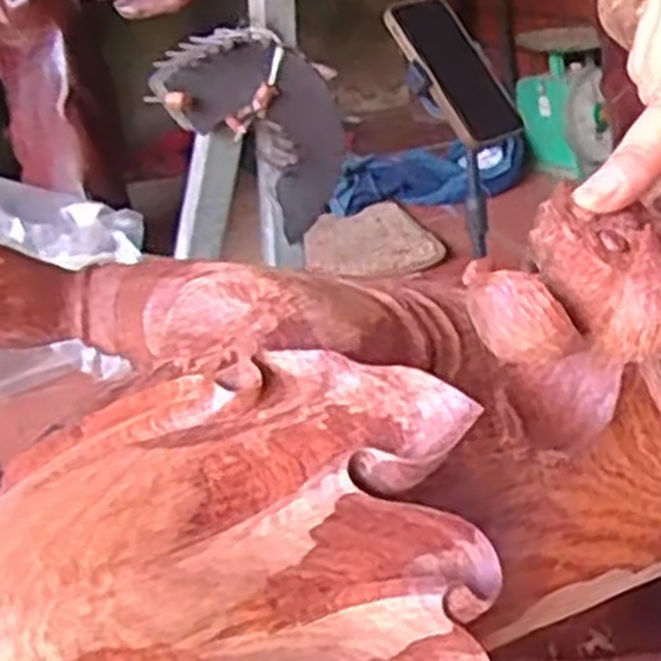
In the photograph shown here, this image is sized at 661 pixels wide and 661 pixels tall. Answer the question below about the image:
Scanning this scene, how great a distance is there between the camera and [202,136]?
0.608 meters

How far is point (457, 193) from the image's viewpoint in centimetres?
127.8

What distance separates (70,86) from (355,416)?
0.826 m

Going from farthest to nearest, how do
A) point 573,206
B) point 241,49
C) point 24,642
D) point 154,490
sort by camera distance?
point 241,49
point 573,206
point 154,490
point 24,642

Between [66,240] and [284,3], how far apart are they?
466mm

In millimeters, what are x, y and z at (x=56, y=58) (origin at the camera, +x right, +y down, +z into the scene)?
(-275, -274, 943)

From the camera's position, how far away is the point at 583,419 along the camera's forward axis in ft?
0.937

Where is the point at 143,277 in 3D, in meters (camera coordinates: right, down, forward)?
(-0.054, -0.016, 0.279)

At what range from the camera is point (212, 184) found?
25.12 inches

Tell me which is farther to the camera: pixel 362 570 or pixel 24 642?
pixel 362 570

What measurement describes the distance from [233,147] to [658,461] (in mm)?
386

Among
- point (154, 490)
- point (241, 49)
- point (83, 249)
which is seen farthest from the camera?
point (83, 249)

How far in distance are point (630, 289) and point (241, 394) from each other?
0.107 m

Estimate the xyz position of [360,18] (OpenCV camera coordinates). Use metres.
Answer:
(0.052, -0.547, 1.619)

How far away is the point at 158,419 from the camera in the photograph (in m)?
0.226

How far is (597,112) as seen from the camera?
1274mm

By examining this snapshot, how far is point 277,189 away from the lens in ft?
2.108

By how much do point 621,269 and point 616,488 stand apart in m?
0.089

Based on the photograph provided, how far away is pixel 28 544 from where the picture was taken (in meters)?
0.197

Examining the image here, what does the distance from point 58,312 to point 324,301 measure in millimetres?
79

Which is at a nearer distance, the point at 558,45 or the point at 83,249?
the point at 83,249

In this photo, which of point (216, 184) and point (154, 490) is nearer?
point (154, 490)

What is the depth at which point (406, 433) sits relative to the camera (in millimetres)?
225
